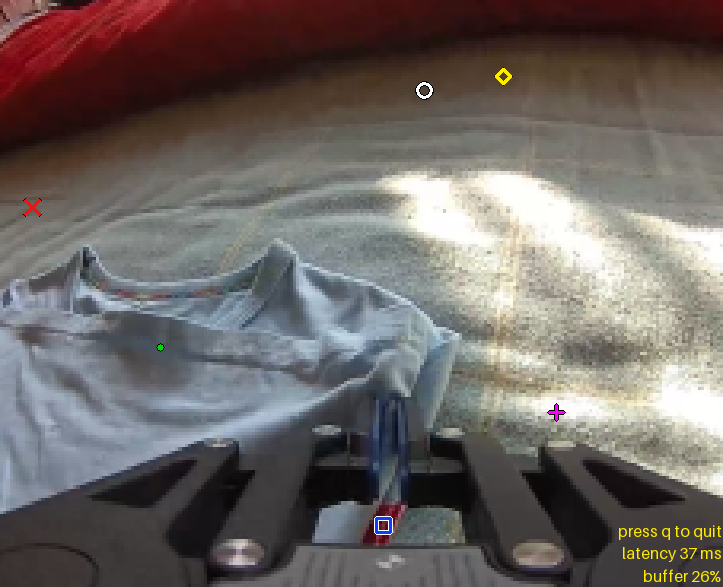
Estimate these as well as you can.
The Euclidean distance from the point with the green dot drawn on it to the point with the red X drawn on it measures 15 inches.
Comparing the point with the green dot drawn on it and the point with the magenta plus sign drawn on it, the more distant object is the point with the green dot drawn on it.
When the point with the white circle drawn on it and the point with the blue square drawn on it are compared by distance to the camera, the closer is the point with the blue square drawn on it.
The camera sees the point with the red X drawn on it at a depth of 19 inches.
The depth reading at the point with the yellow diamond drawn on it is 14 inches.
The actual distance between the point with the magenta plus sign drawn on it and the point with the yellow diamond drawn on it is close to 11 inches.
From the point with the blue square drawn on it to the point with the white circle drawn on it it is 13 inches.
